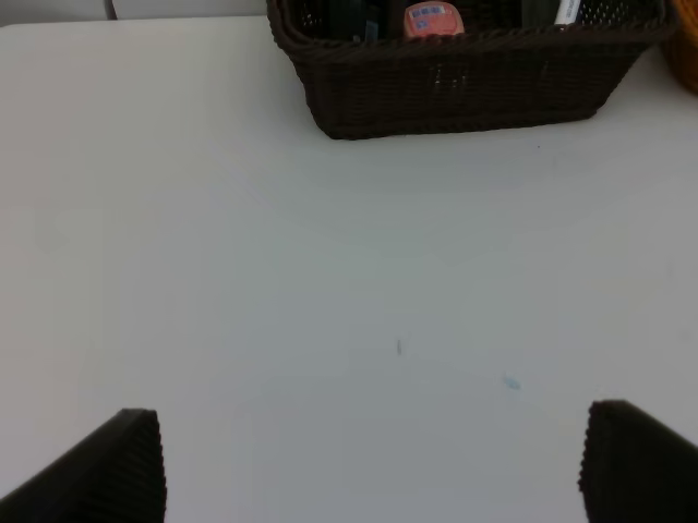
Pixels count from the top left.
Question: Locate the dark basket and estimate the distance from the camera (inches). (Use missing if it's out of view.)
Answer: (457, 81), 14 inches

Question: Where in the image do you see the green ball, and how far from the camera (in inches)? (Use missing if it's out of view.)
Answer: missing

